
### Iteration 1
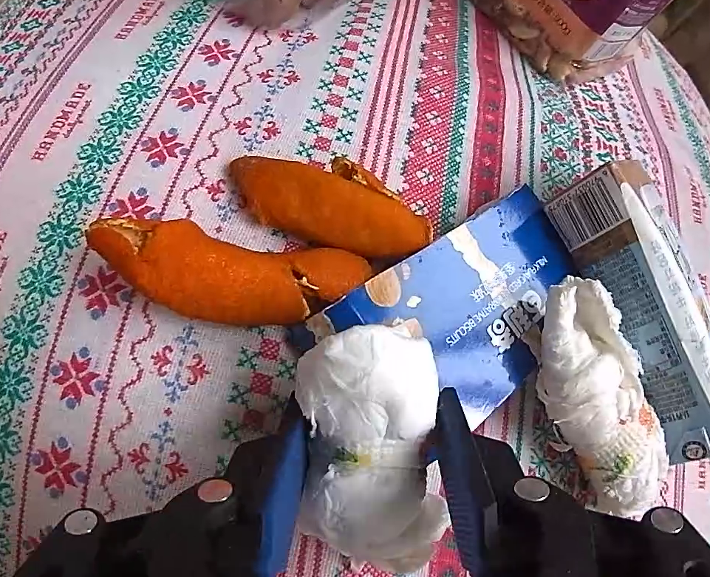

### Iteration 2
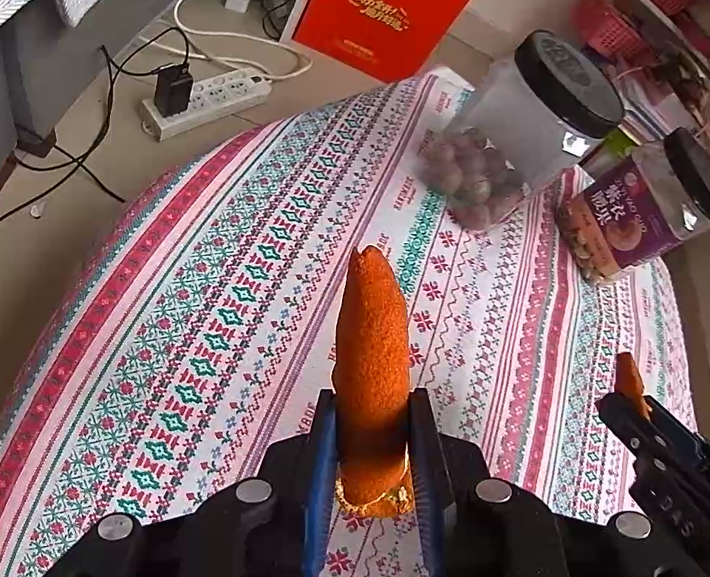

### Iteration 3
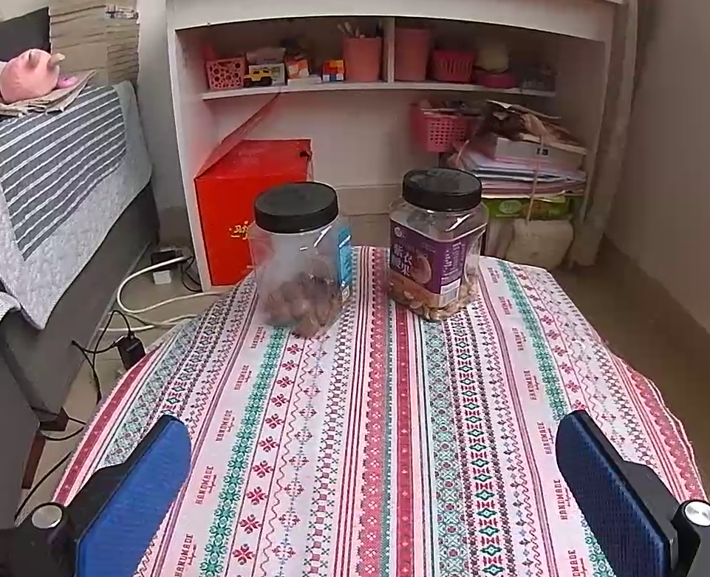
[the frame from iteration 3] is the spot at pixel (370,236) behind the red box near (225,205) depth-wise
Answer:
yes
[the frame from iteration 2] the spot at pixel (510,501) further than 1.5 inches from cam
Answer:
yes
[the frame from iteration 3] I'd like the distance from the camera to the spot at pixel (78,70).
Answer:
The camera is separated from the spot at pixel (78,70) by 33.7 inches.
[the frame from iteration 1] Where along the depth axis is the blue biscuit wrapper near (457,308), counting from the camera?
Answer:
The camera's distance to the blue biscuit wrapper near (457,308) comes out to 5.4 inches.
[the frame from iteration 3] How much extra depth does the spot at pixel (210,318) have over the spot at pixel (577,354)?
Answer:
The depth of the spot at pixel (210,318) exceeds that of the spot at pixel (577,354) by 3.7 inches.
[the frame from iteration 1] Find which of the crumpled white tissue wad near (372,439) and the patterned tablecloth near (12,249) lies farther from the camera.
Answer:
For the crumpled white tissue wad near (372,439) versus the patterned tablecloth near (12,249), the deeper object is the patterned tablecloth.
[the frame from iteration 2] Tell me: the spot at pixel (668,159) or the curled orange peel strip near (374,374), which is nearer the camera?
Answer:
Measured from the camera, the closer of the spot at pixel (668,159) and the curled orange peel strip near (374,374) is the curled orange peel strip near (374,374).
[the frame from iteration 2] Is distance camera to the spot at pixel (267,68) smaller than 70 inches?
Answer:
yes
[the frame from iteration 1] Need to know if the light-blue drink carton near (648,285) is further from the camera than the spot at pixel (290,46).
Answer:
no
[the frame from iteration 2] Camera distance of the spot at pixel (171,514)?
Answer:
Along the camera's viewing axis, the spot at pixel (171,514) is 8.0 inches out.
